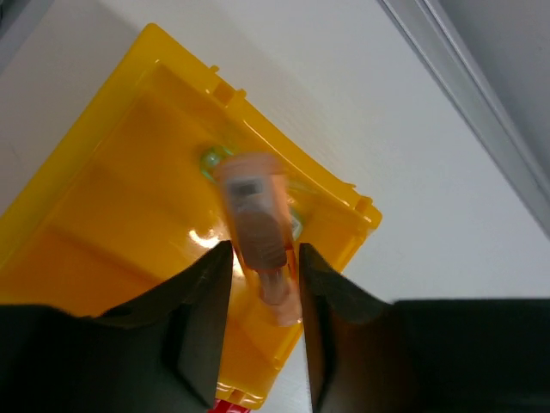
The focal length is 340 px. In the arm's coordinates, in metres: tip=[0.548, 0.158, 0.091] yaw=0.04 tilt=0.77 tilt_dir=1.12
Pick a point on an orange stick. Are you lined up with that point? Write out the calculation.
Orange stick: at (253, 215)
Spot straight below the gripper: (264, 248)
Offset right in the picture ≈ -0.009 m
Offset up in the picture ≈ 0.019 m
Picture right, in the arm's axes = (cos(yaw), sin(yaw)) = (cos(0.04), sin(0.04)) = (0.999, 0.040)
Picture up, in the arm's axes = (-sin(yaw), cos(yaw)) = (-0.040, 0.999)
Move = offset right * picture right + offset up * picture up = -0.009 * (0.999, 0.040) + 0.019 * (-0.040, 0.999) = (-0.010, 0.019) m
Target = tip + move = (0.548, 0.158) + (-0.010, 0.019) = (0.538, 0.177) m
Distance to move = sqrt((-0.010)^2 + 0.019^2) = 0.021 m
Lined up (within 0.02 m)? 0.021 >= 0.02, so no
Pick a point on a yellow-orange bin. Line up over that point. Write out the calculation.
Yellow-orange bin: at (112, 215)
Spot straight below the gripper: (264, 248)
Offset right in the picture ≈ -0.063 m
Offset up in the picture ≈ 0.005 m
Picture right, in the arm's axes = (cos(yaw), sin(yaw)) = (cos(0.04), sin(0.04)) = (0.999, 0.040)
Picture up, in the arm's axes = (-sin(yaw), cos(yaw)) = (-0.040, 0.999)
Move = offset right * picture right + offset up * picture up = -0.063 * (0.999, 0.040) + 0.005 * (-0.040, 0.999) = (-0.063, 0.002) m
Target = tip + move = (0.548, 0.158) + (-0.063, 0.002) = (0.485, 0.160) m
Distance to move = sqrt((-0.063)^2 + 0.002^2) = 0.063 m
Lined up to begin with (within 0.02 m)? 0.063 >= 0.02, so no
